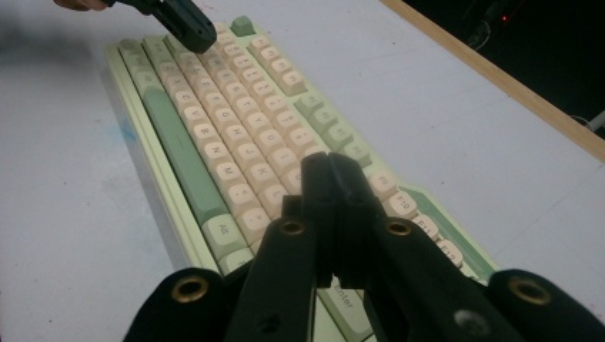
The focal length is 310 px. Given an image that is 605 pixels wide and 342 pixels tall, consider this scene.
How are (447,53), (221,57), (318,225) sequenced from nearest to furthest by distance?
(318,225) → (221,57) → (447,53)

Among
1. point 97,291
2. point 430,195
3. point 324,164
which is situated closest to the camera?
point 324,164

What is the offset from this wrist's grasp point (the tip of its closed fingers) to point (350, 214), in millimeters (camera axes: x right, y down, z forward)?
(4, 5, -32)

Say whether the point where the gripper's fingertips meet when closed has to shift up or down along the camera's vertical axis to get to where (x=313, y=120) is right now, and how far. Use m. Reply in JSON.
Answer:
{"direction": "up", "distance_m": 0.044}

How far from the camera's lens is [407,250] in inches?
2.58

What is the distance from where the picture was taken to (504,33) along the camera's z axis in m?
1.654

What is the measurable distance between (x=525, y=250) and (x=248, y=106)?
9.37 inches

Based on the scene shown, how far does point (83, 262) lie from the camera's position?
17.1 cm

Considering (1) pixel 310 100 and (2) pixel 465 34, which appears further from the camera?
(2) pixel 465 34

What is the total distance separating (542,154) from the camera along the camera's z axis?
0.319m

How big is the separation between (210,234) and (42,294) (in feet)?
0.292

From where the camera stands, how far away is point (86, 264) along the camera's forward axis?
170mm

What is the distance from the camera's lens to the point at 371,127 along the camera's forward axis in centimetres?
29.3

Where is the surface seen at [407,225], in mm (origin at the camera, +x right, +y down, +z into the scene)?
(26, 13, 75)

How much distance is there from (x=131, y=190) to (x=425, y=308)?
20.3 centimetres

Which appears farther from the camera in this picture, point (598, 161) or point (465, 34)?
point (465, 34)

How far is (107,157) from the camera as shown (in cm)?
21.7

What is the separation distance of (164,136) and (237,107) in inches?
2.20

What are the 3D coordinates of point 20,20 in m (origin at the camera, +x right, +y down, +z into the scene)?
(-0.267, -0.143, 0.294)

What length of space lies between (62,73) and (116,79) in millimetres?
63

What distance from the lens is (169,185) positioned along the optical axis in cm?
18.7

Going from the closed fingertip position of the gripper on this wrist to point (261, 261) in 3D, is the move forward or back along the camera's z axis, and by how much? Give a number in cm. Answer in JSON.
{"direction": "back", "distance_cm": 5.0}

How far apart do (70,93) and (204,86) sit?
0.369 ft

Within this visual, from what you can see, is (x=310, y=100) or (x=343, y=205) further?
(x=310, y=100)

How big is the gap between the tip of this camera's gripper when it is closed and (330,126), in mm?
123

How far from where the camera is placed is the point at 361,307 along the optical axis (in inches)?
6.06

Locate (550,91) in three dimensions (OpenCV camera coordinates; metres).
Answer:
(1.188, -0.379, 1.472)
